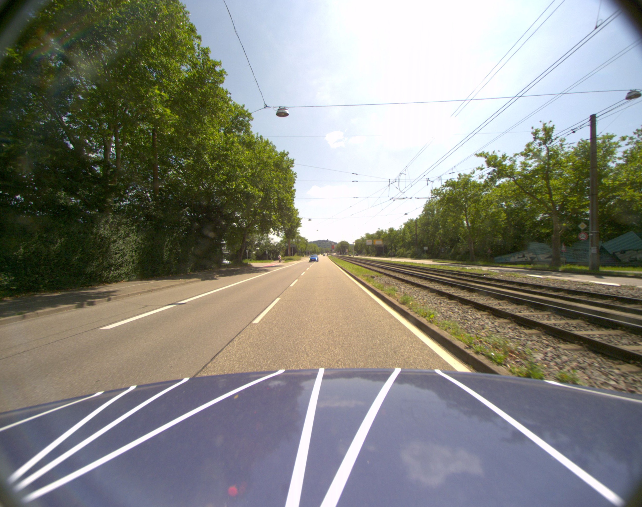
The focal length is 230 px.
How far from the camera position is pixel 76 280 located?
10937mm

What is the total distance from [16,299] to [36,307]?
2.32m

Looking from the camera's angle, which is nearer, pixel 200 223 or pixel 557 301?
pixel 557 301

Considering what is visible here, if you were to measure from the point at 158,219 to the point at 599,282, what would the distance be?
87.6ft

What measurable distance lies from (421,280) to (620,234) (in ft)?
119

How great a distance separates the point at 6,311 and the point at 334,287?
1144cm

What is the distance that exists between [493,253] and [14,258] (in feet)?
179

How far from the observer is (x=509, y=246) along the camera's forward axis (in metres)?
37.8

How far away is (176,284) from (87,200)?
20.0ft

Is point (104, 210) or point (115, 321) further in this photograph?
point (104, 210)

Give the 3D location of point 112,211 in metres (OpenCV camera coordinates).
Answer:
(-11.94, -2.54, 12.82)

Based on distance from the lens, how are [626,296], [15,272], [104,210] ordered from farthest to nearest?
[104,210] > [15,272] > [626,296]

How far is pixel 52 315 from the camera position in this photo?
275 inches

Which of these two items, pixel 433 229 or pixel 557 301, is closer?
pixel 557 301

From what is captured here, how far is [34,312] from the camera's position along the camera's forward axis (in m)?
7.11

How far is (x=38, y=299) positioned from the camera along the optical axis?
29.7 feet

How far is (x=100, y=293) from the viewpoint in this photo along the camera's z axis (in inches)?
411

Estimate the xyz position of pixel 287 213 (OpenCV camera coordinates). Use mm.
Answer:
(-3630, -4480, 23902)

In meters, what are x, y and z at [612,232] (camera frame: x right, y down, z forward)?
(39.59, -3.15, 30.73)

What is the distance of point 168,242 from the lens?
16.7 meters

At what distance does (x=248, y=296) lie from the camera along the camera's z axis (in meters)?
9.45

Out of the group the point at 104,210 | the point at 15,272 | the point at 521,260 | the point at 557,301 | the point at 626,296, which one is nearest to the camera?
the point at 557,301

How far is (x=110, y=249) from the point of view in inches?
481
